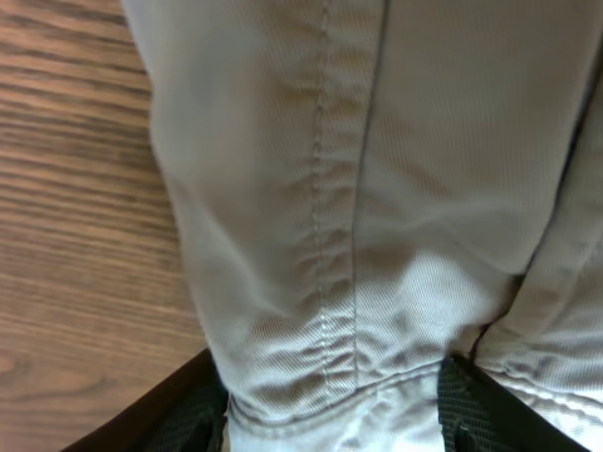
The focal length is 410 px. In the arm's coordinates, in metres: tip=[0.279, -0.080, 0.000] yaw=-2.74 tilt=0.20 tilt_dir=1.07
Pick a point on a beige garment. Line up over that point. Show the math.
Beige garment: at (364, 118)
Spot straight below the gripper: (333, 371)
Error right in the picture: about 0.003 m
Error up in the picture: about 0.059 m
Picture right, in the arm's axes = (cos(yaw), sin(yaw)) = (cos(-2.74), sin(-2.74)) = (-0.920, -0.391)
Picture up, in the arm's axes = (-sin(yaw), cos(yaw)) = (0.391, -0.920)
Move = error right * picture right + error up * picture up = 0.003 * (-0.920, -0.391) + 0.059 * (0.391, -0.920) = (0.020, -0.055) m
Target = tip + move = (0.279, -0.080) + (0.020, -0.055) = (0.299, -0.135) m
Length of the move = sqrt(0.020^2 + (-0.055)^2) = 0.059 m
Lined up before the move (within 0.02 m)? 0.059 >= 0.02, so no
